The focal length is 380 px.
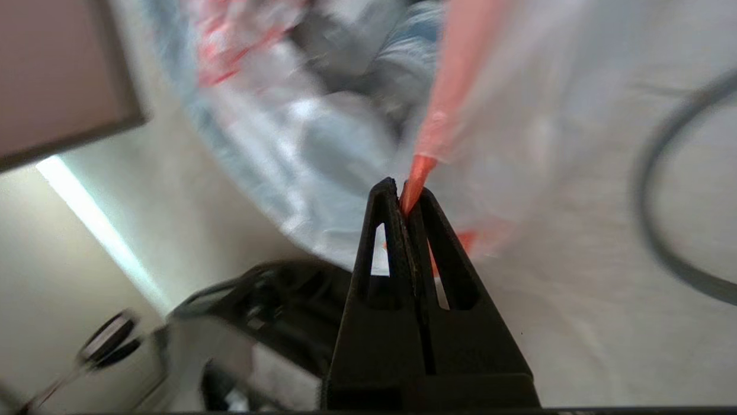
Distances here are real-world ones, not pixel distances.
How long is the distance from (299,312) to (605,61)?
407 millimetres

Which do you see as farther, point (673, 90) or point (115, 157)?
point (115, 157)

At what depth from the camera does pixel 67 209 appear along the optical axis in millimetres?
1009

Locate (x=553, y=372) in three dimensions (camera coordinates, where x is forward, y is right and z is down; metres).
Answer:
(0.556, 0.270, 0.241)

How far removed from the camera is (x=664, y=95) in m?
0.349

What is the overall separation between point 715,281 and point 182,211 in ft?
2.896

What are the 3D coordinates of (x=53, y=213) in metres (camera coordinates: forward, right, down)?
(0.986, -0.817, 0.014)

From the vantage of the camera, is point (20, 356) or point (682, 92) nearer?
point (682, 92)

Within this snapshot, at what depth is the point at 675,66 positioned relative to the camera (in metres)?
0.335

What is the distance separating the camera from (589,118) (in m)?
0.389

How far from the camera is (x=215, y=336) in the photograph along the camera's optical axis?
17.74 inches

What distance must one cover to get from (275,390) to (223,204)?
0.426 m

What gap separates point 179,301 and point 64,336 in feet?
1.054

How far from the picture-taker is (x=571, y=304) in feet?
1.632

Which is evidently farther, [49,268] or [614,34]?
[49,268]

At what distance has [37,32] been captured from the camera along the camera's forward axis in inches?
21.58

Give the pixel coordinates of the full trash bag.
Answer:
[346, 130]

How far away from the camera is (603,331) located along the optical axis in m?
0.492
